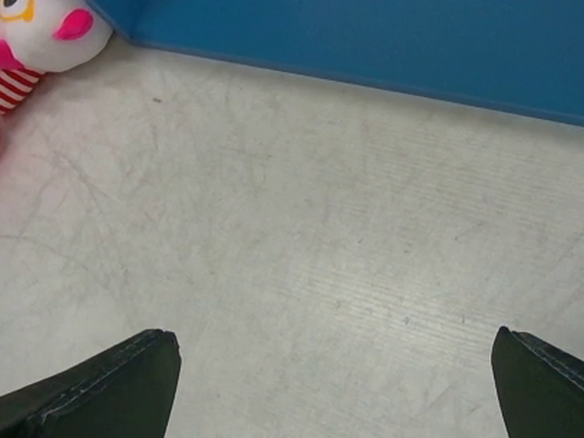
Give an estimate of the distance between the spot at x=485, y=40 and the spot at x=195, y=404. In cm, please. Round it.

35 cm or so.

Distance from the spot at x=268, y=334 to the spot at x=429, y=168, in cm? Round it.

Estimated: 17 cm.

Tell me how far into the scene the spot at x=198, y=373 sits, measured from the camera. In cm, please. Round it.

Looks like 43 cm.

